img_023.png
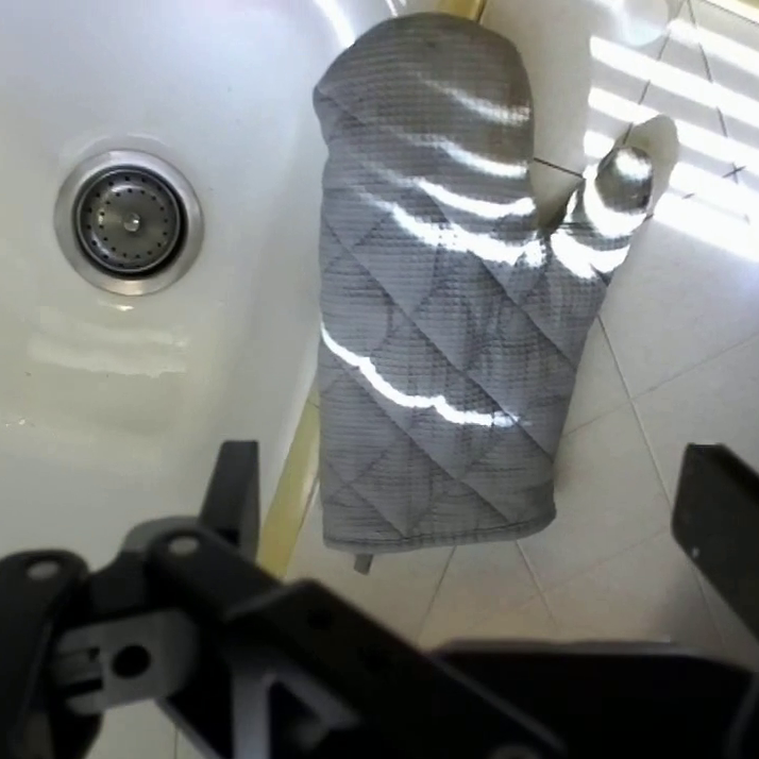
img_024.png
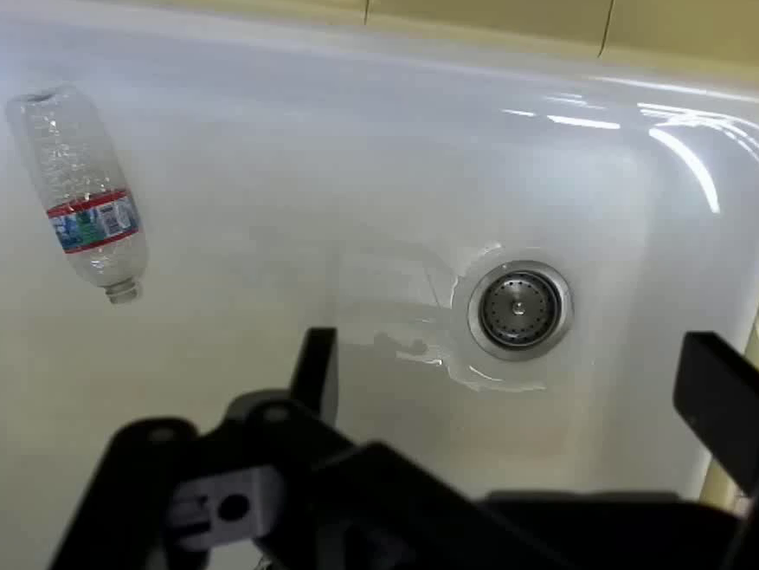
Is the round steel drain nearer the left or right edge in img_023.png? left
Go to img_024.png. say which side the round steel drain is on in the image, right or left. right
